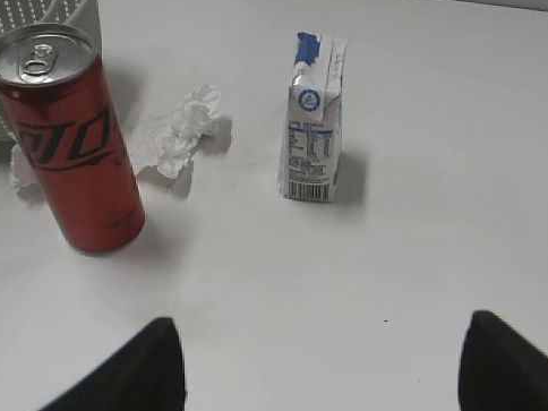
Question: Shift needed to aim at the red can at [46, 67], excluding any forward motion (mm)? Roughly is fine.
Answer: Left 134 mm, up 38 mm.

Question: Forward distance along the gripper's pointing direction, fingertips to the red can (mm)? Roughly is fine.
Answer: 192 mm.

